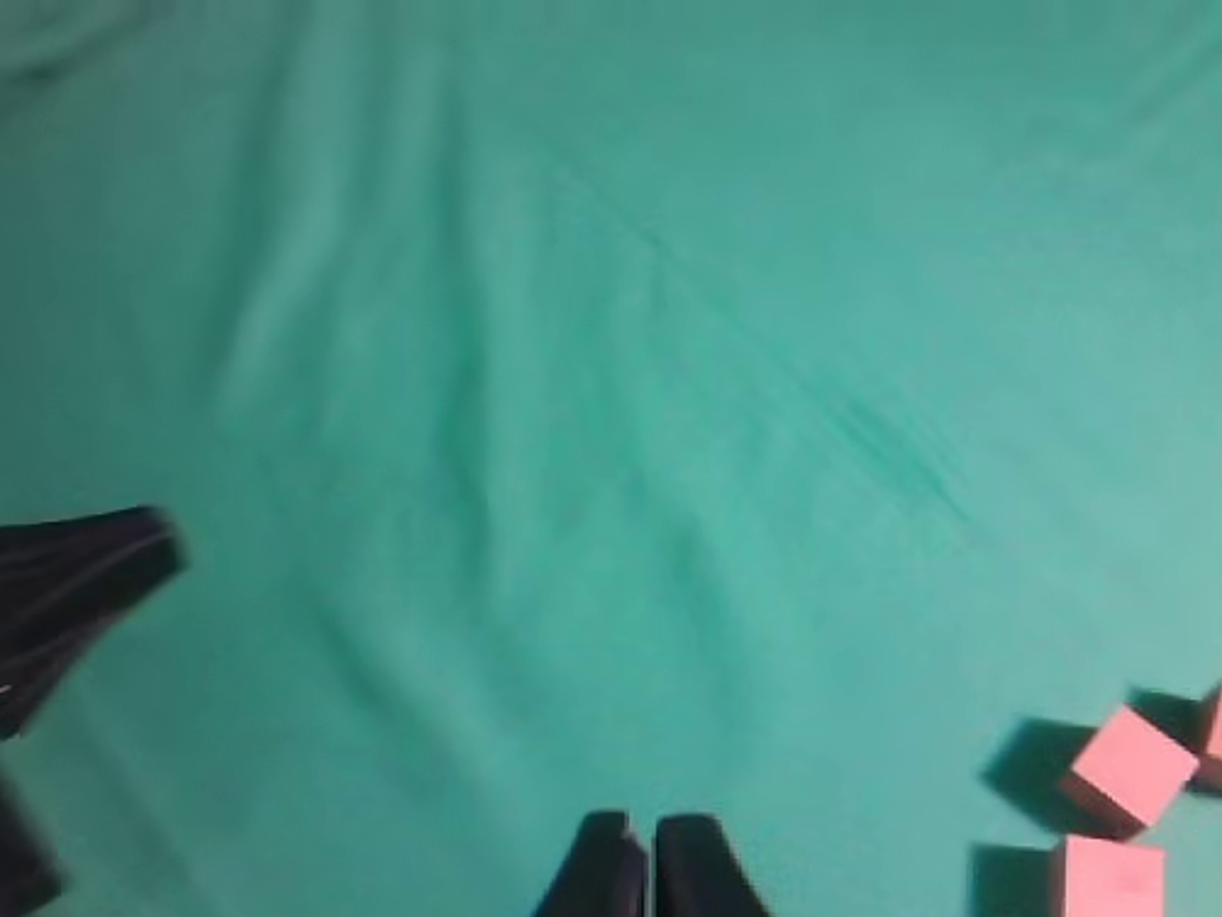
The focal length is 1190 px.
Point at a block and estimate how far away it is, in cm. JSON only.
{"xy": [1108, 884], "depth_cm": 39.2}
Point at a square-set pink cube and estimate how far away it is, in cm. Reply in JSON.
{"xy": [1135, 769], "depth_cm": 40.3}
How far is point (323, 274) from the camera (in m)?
0.556
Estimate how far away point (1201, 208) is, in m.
0.524
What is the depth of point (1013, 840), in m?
0.423
